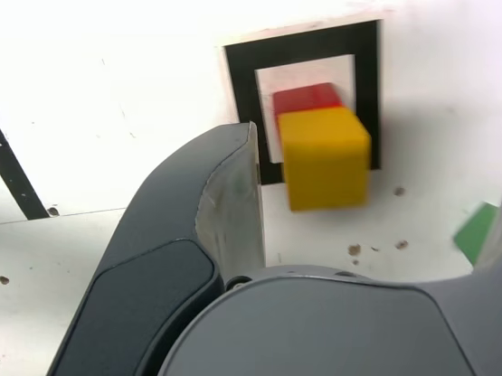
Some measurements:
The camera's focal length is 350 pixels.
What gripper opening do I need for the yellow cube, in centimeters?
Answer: Approximately 4.1 cm
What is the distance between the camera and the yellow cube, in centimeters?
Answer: Approximately 16.5 cm
